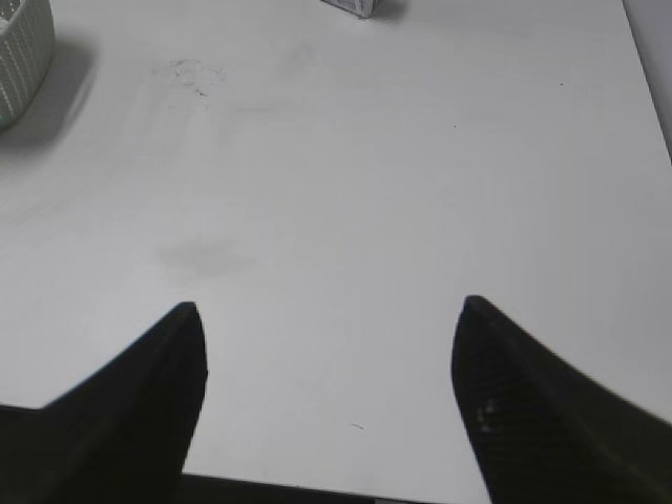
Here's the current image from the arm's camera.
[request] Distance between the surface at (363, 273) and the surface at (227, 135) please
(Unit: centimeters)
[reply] approximately 16.4 centimeters
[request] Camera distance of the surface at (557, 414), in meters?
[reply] approximately 0.074 meters
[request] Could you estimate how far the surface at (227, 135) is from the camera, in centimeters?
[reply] approximately 42.2 centimeters
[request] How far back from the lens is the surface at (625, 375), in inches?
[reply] approximately 13.2 inches
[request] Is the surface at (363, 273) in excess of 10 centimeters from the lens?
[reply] yes
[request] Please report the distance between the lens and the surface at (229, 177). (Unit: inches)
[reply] approximately 15.7 inches
